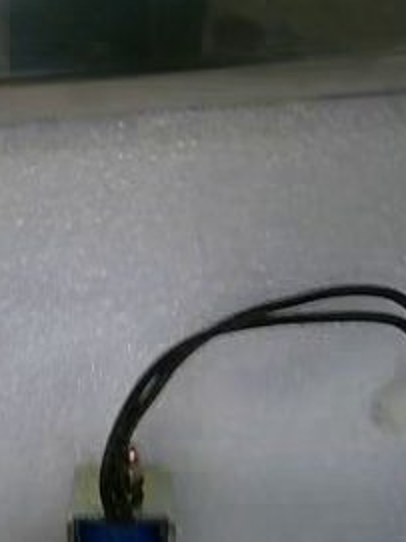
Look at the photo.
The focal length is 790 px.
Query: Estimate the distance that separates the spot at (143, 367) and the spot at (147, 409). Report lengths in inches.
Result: 0.3 in.
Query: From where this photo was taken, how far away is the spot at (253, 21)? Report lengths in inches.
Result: 3.4 in.
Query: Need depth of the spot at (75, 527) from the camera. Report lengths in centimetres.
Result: 11.5 cm.
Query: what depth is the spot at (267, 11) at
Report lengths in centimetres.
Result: 8.6 cm.
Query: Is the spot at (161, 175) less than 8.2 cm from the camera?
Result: No.
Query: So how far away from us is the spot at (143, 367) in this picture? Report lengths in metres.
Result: 0.122 m.
